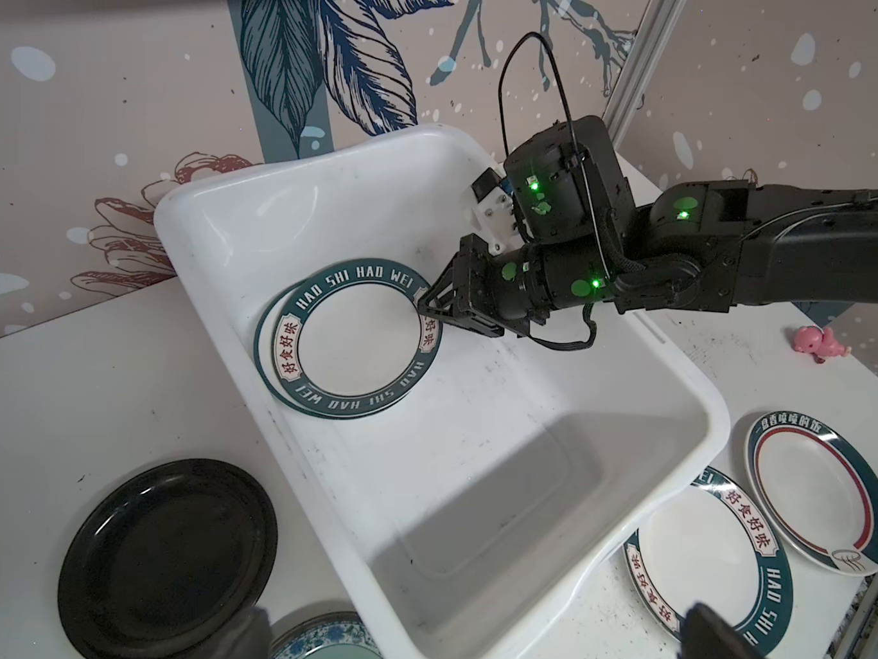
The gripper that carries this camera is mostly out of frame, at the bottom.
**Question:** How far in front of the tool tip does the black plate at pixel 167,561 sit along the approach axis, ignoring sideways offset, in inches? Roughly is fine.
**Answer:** Approx. 8 in.

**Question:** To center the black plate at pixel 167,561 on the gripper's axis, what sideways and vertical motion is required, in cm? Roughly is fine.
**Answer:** It's 25 cm to the left and 20 cm down in the gripper's frame.

